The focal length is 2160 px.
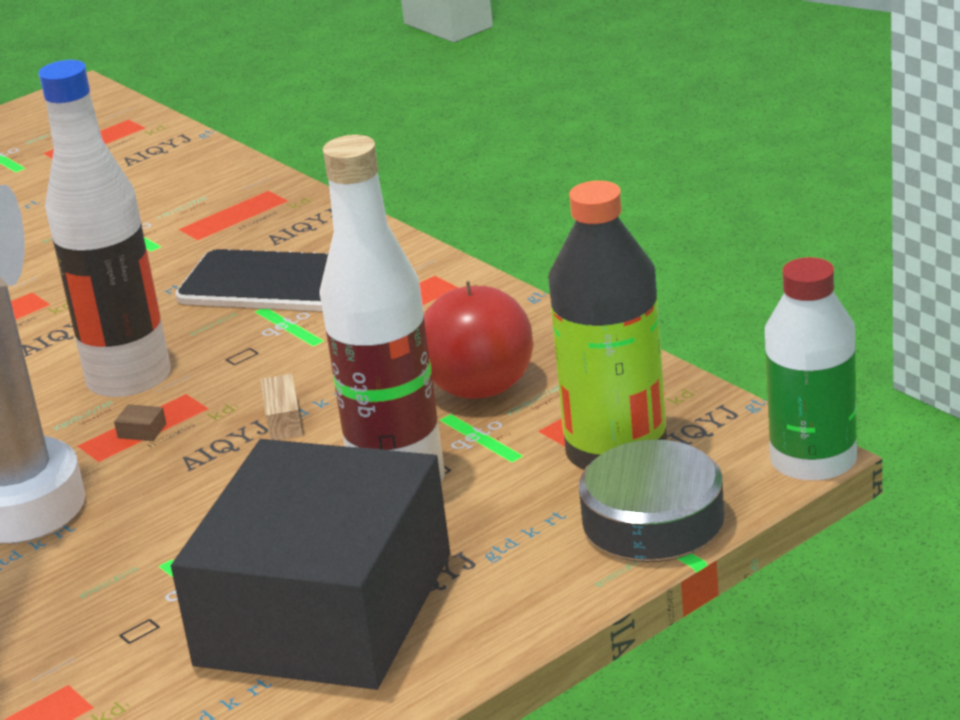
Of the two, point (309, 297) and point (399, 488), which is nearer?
point (399, 488)

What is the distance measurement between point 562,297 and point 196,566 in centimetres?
27.7

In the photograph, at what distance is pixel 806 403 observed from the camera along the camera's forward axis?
4.221ft

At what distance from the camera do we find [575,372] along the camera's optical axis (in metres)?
1.312

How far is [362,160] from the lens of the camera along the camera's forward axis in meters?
1.237

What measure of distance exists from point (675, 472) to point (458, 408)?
20.3 centimetres

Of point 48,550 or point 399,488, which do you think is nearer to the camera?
point 399,488

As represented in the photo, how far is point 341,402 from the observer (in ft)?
4.321

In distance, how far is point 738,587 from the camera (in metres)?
2.464

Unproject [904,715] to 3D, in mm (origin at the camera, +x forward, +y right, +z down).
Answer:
(2249, 442, 371)

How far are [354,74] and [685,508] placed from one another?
2.707 meters

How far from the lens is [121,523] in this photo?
1.351 meters

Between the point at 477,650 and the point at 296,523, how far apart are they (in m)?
0.124

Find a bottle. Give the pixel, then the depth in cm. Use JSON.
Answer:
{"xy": [811, 375], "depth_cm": 127.6}

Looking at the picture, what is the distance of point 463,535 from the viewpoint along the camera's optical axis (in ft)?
4.272

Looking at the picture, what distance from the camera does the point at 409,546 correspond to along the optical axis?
47.86 inches

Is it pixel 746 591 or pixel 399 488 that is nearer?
pixel 399 488

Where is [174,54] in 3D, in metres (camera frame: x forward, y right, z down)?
(4.032, -0.571, -0.571)
